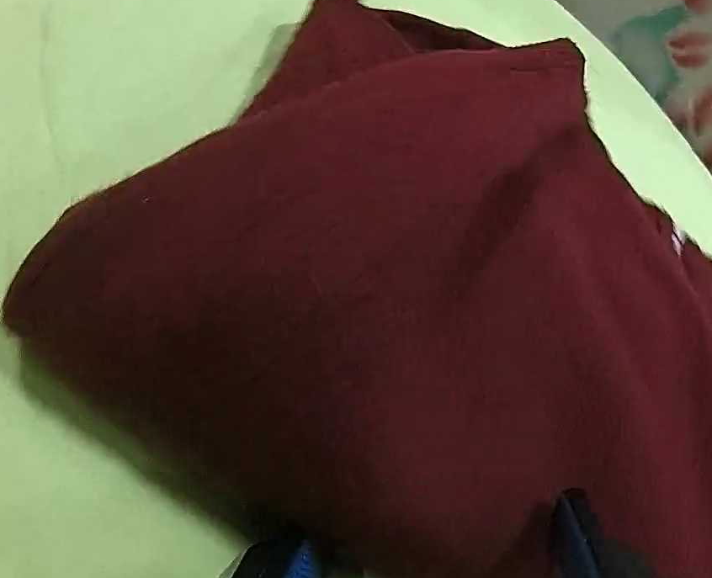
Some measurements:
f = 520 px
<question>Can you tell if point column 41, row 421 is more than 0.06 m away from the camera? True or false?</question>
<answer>True</answer>
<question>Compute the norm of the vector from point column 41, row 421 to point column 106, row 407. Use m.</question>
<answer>~0.015 m</answer>
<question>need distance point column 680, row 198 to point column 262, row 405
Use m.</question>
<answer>~0.369 m</answer>
